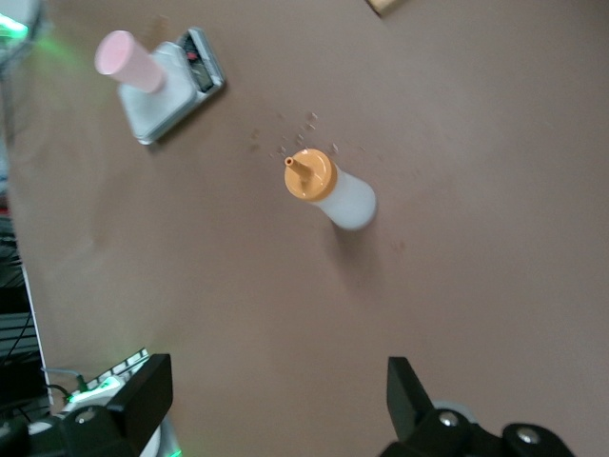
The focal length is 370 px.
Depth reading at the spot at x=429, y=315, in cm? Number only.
46.3
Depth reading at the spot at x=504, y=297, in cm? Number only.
43.3
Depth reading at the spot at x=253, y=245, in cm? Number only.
58.2
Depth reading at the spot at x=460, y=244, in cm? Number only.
46.1
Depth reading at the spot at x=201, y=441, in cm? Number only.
57.1
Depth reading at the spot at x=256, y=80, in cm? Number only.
62.5
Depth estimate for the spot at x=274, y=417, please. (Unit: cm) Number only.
52.7
